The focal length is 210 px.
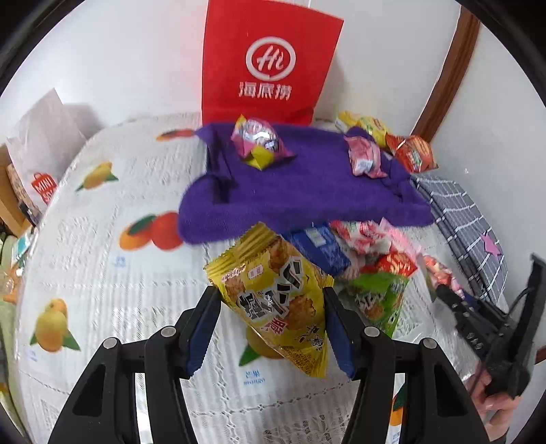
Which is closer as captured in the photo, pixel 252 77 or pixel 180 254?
pixel 180 254

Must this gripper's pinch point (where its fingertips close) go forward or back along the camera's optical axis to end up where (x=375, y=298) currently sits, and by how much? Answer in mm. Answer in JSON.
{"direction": "forward", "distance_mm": 27}

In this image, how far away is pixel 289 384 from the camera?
0.461 feet

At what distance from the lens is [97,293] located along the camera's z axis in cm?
15.3

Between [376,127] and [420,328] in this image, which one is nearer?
[420,328]

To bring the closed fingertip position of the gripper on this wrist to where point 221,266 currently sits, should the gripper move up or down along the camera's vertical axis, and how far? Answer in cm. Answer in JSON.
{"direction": "up", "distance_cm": 1.8}

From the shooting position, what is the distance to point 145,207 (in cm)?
22.4

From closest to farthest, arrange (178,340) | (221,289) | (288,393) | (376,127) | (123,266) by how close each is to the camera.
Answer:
(178,340), (221,289), (288,393), (123,266), (376,127)

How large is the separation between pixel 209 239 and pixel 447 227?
40.1 centimetres

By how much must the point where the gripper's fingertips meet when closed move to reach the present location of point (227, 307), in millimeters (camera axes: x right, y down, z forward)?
(-37, 27, 44)

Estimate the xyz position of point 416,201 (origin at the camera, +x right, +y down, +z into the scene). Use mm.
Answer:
(240, -59, 279)

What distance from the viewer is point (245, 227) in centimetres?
21.0

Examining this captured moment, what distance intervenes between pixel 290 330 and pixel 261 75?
373mm

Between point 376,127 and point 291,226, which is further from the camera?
point 376,127

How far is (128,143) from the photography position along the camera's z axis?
0.30 meters

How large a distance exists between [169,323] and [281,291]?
119 mm

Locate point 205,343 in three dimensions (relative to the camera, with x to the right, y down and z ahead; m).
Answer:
(-0.029, 0.047, 0.082)

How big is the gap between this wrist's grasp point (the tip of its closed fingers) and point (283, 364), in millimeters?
74

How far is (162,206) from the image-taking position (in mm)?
228

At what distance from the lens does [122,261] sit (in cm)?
17.9

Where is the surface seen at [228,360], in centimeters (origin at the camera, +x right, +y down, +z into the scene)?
(-3.3, 9.9, 14.7)

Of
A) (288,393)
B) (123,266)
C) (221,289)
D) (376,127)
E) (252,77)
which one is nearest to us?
(221,289)

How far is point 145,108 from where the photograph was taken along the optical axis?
360mm

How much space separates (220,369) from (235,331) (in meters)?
0.04

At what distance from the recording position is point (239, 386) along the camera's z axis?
0.13 m

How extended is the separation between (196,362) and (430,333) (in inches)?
10.19

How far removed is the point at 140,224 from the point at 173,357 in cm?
19.5
